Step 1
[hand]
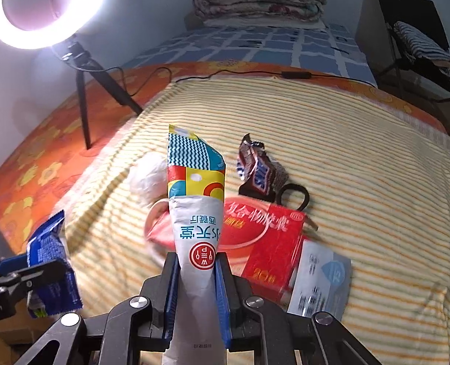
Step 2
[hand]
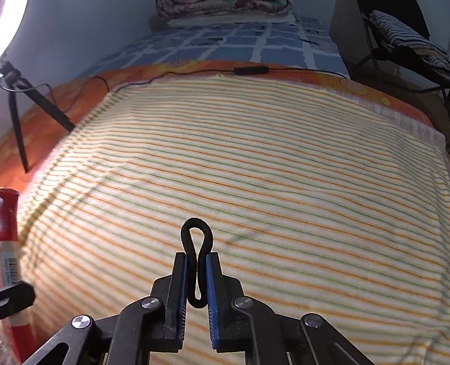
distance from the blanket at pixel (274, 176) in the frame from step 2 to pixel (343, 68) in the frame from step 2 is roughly 479 mm
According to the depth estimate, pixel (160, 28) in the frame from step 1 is 991 mm from the camera.
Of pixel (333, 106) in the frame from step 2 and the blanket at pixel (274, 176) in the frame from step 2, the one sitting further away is pixel (333, 106) in the frame from step 2.
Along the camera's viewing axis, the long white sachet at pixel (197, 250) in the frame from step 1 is 110 mm out.
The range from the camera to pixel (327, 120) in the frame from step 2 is 270 mm.
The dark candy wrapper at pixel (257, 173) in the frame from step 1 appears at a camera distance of 233 mm.
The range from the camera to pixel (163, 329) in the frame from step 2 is 60 mm.
